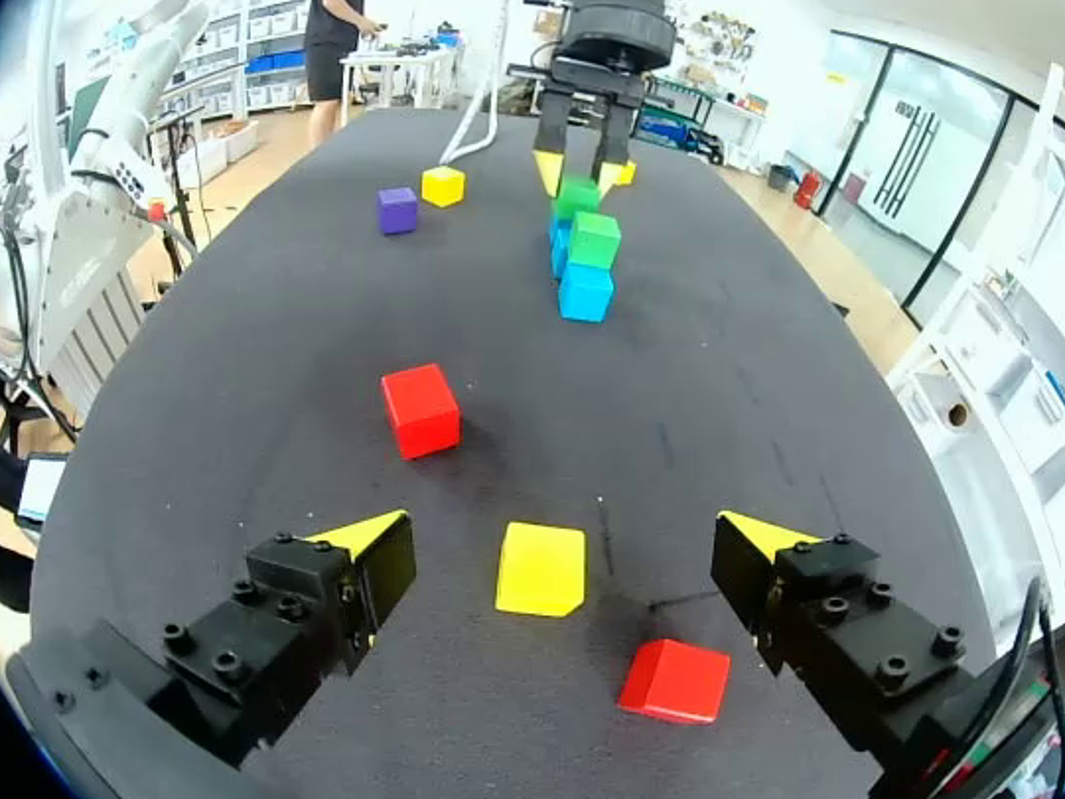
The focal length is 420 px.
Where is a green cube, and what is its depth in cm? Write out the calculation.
Position in the image: (594, 233)
Edge pixels: (570, 234), (618, 245)
Size in the image = sqrt((618 - 570)**2 + (245 - 234)**2) = 49 px
Actual size ~ 3.3 cm
Distance from the camera = focal length * actual size / size in the image = 420 * 3.3 / 49 = 28.3 cm
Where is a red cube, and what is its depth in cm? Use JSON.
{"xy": [423, 411], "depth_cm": 17.5}
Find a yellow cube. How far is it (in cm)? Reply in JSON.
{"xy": [541, 559], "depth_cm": 14.2}
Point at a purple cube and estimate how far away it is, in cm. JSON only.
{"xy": [397, 204], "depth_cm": 30.0}
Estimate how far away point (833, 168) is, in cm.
343.7
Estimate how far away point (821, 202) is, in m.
3.71
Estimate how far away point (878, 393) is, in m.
0.33
